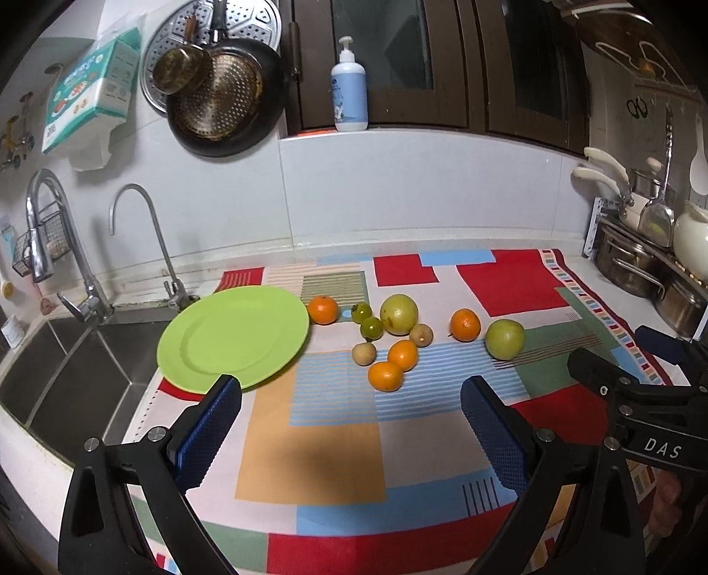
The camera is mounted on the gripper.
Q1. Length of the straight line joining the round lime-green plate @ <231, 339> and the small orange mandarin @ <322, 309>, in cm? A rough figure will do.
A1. About 13 cm.

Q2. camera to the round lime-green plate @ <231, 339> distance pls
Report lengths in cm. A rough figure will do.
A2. It's 35 cm away.

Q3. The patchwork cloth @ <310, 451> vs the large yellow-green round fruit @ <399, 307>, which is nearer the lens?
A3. The closer one is the patchwork cloth.

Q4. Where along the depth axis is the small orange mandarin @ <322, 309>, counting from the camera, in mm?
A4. Its depth is about 356 mm.

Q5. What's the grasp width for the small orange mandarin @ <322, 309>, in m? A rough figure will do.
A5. Something like 0.04 m.

